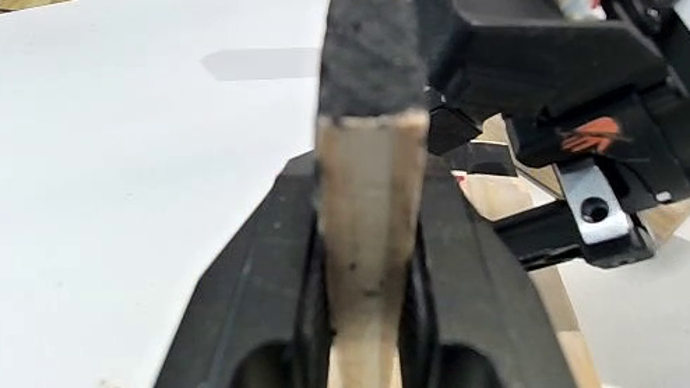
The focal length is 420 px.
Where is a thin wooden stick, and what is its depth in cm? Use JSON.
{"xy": [372, 109], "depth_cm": 4.9}
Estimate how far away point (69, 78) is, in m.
0.310
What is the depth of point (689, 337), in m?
0.152
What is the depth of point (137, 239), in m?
0.199
